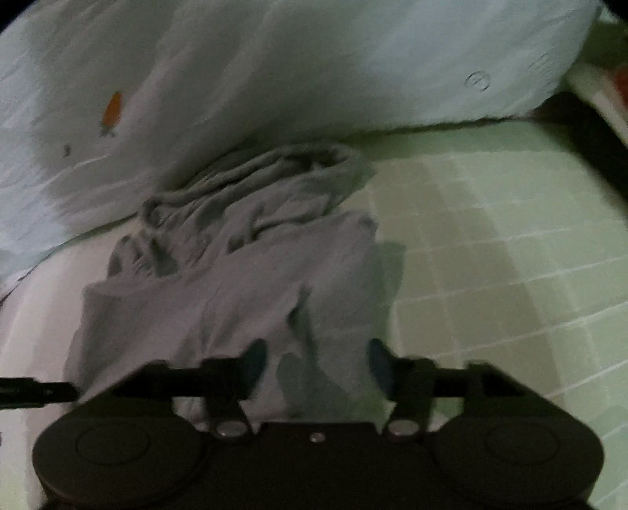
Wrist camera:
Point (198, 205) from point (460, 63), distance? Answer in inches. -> Approximately 13.1 in.
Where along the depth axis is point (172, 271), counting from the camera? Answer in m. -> Its depth is about 0.264 m.
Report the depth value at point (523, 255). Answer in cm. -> Its depth is about 20.5 cm.
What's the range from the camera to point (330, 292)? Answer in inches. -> Around 7.5 in.
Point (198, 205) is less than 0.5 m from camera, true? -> yes
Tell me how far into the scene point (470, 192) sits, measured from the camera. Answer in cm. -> About 26.1 cm.
